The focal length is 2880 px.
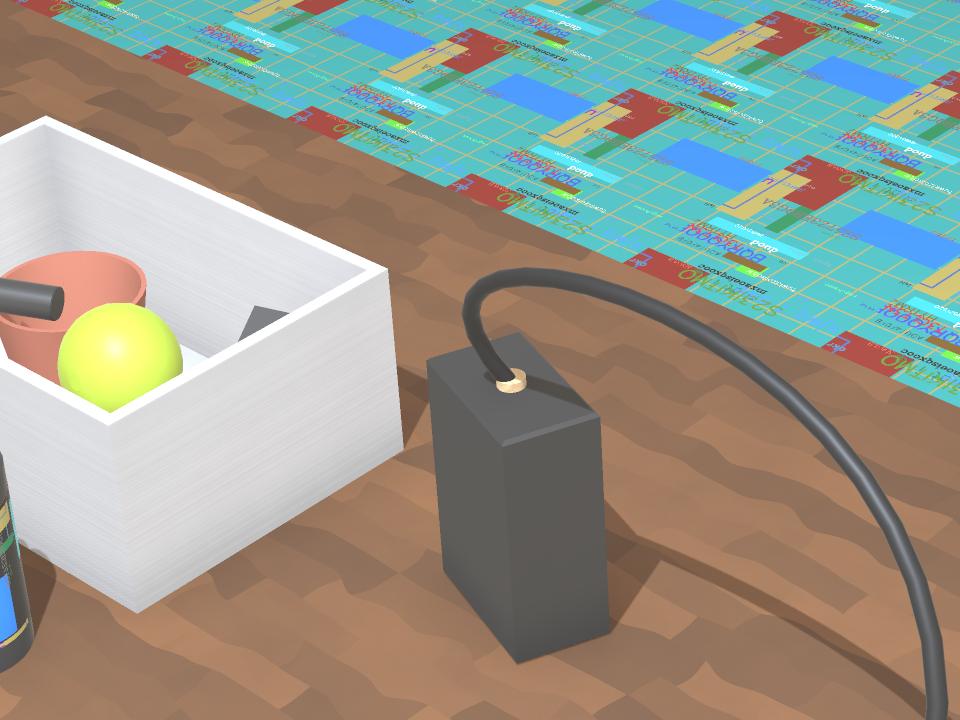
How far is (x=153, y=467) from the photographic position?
4.920 ft

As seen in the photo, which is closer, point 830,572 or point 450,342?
point 830,572

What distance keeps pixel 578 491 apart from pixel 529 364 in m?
0.072

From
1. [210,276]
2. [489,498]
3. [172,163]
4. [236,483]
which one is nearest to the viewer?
[489,498]

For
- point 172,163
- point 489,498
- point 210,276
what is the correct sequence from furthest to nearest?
point 172,163 → point 210,276 → point 489,498

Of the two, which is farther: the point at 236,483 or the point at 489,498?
the point at 236,483

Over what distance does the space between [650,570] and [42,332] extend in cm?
36.9

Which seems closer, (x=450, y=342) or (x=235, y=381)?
(x=235, y=381)

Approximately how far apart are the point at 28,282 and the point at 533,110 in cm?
177.7

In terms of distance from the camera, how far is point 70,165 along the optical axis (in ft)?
5.756

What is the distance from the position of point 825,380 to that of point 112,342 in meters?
0.420

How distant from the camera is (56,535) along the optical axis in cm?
155.5

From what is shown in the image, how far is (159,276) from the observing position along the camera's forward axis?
5.698 feet

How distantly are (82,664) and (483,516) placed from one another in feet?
0.742

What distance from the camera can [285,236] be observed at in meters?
1.625

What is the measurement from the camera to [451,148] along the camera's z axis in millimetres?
3292

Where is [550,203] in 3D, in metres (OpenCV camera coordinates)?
(0.078, -0.172, 3.169)

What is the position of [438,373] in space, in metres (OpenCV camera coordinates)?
(-0.021, 0.007, 1.459)

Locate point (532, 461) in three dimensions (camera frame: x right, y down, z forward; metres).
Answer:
(0.026, 0.050, 1.412)

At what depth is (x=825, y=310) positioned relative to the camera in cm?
294.4

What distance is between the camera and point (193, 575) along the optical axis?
1.551 m

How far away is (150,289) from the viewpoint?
5.742ft

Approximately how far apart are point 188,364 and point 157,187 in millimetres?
111
